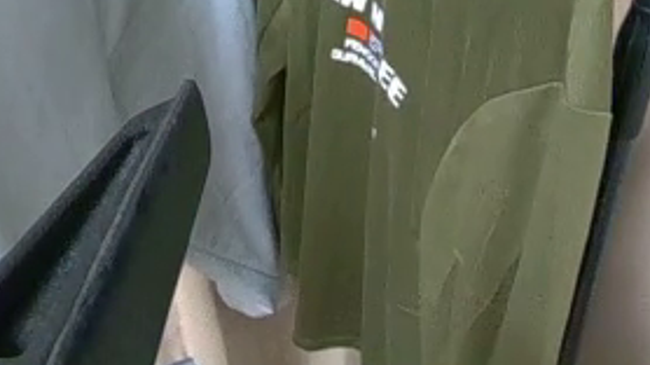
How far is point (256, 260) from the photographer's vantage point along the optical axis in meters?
0.770

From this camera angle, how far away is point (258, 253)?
0.768 m

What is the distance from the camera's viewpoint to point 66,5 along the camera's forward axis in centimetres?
57.2

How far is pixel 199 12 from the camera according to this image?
0.635 m
